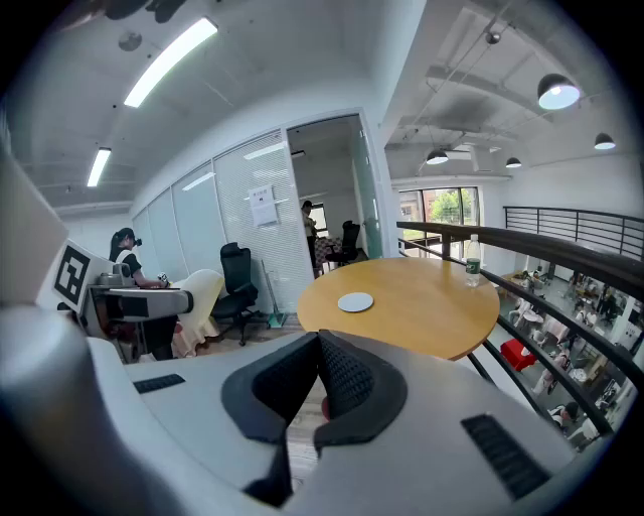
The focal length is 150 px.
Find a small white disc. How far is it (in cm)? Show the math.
Position in the image: (355, 301)
Endpoints: (338, 302), (373, 302)
Size in the image = 373 - 338 = 35 px
Real size ~ 15.2 cm
Distance from the camera = focal length * real size / size in the image = 150 * 15.2 / 35 = 65.1 cm
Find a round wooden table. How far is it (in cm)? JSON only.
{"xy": [442, 301], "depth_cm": 49.0}
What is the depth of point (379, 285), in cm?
75.3
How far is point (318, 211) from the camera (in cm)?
468.5
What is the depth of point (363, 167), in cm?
178.3
